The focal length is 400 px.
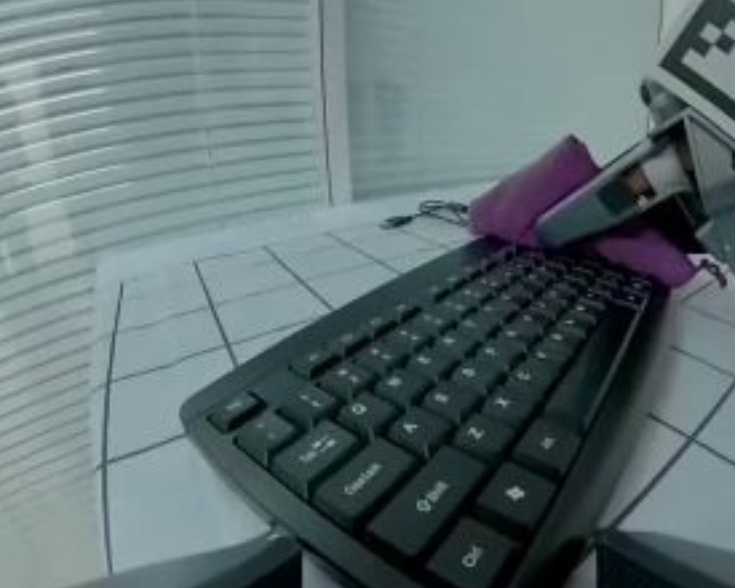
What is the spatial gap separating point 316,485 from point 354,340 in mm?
77

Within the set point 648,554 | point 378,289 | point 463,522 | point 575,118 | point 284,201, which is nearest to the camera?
point 648,554

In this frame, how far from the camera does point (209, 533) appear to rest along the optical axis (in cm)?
12.4

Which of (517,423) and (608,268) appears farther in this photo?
(608,268)

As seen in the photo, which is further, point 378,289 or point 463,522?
point 378,289

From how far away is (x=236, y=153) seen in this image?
0.519 metres

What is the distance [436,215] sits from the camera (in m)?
0.490

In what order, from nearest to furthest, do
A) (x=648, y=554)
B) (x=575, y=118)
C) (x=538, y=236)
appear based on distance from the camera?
1. (x=648, y=554)
2. (x=538, y=236)
3. (x=575, y=118)

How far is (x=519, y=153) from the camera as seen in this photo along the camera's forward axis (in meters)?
0.781

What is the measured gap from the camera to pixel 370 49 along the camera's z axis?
1.853ft

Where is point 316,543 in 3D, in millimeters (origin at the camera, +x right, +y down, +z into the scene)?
(-16, 67, 99)

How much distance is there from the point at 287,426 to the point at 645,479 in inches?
5.32

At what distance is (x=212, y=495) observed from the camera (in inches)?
5.48

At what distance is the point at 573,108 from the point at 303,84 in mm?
627

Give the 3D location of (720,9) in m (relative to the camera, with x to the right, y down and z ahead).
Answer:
(0.162, -0.150, 0.132)

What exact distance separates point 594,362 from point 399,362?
3.43 inches

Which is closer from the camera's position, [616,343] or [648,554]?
[648,554]

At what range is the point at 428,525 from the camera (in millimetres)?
96

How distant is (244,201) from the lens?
1.788 feet

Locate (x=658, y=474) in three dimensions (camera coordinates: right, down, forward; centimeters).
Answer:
(11.0, 6.9, 11.9)

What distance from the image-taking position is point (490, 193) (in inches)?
11.51

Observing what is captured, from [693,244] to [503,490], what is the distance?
0.237 m

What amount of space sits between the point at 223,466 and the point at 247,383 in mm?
40
